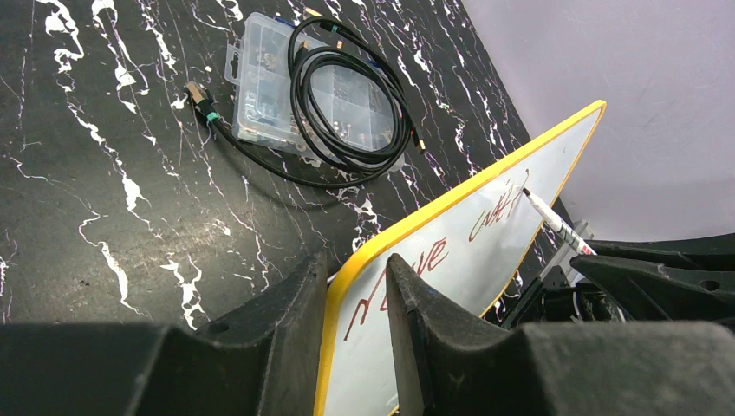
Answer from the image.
[request] How far to the side of the end effector does the whiteboard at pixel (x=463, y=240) lie (cm)? Use signs: + is left.
[reply] -6.4
[request] State the lateral offset of the marker at pixel (x=555, y=223) with respect to the gripper tips. (Unit: cm) Count left as positive.
[reply] -14.8
[request] How far does the hand need to go straight ahead to be even with the whiteboard (cm)?
[reply] 4.9
[request] How much further along its pointing direction must the tool tip go to reach the level of the marker at pixel (x=555, y=223) (cm)?
[reply] 9.0
